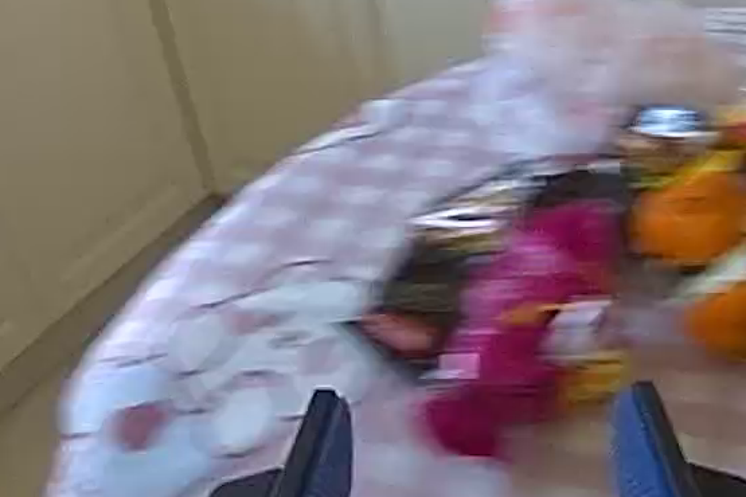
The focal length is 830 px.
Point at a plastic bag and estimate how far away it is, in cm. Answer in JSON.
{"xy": [585, 53], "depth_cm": 34.8}
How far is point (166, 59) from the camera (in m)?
1.404
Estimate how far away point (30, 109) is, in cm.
116.9
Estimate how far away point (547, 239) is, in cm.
24.7
